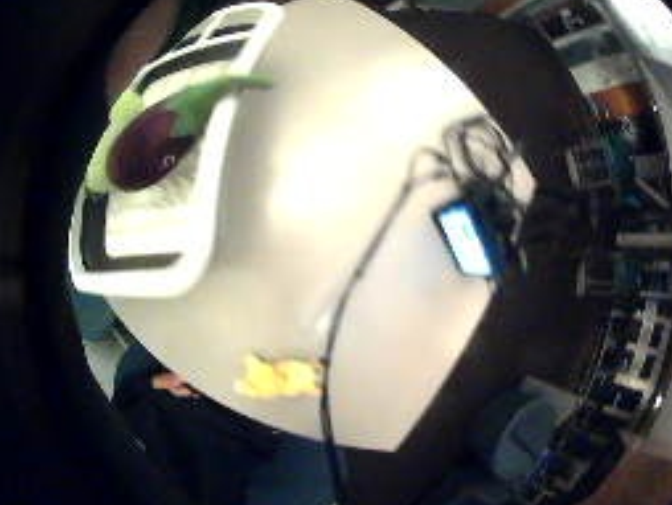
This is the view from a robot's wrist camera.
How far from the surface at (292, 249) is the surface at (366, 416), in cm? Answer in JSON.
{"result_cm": 30.0}
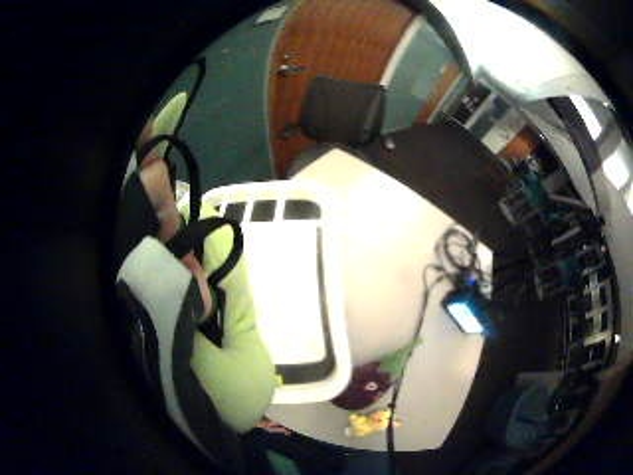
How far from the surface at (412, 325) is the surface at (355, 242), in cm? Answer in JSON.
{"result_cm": 25.5}
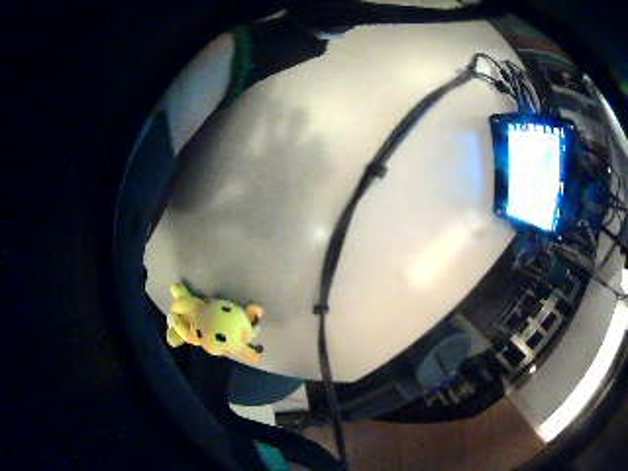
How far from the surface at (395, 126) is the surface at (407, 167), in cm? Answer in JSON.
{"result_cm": 3.3}
